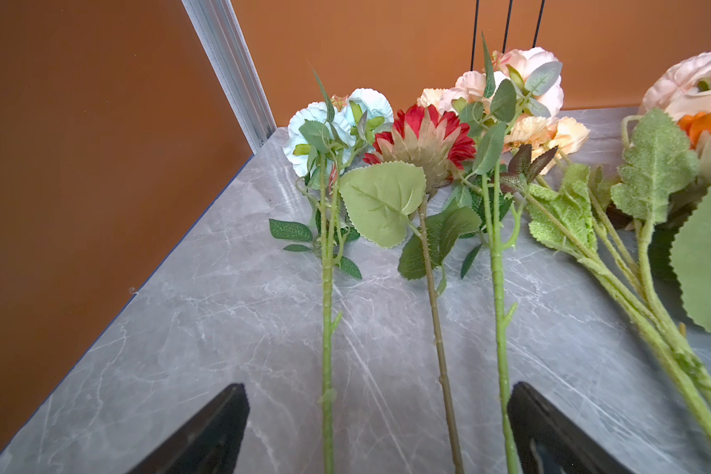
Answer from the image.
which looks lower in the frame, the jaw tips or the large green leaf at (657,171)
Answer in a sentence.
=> The jaw tips are lower in the frame.
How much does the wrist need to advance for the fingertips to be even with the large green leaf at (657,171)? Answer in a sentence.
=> Along where the gripper points, the separation between its tips and the large green leaf at (657,171) is 11.4 cm.
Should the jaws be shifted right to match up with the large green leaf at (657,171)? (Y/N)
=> Y
